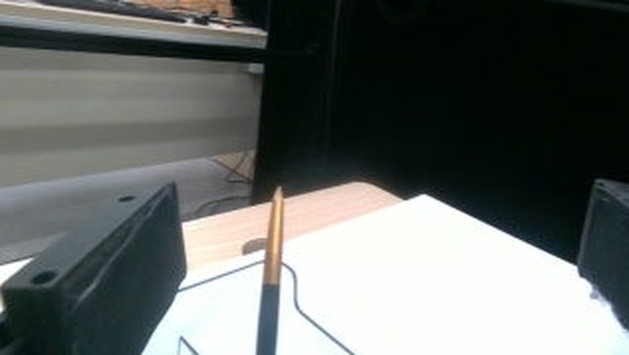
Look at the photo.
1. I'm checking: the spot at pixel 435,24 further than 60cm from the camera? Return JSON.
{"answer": true}
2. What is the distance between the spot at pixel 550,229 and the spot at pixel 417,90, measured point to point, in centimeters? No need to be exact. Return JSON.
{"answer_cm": 56}
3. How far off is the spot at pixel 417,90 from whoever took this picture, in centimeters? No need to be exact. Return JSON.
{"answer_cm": 133}
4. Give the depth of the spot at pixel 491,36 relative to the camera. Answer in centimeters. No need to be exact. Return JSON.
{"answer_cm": 113}
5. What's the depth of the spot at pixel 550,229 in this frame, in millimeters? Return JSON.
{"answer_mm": 1089}
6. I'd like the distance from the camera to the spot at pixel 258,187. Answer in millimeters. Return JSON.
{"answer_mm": 1532}
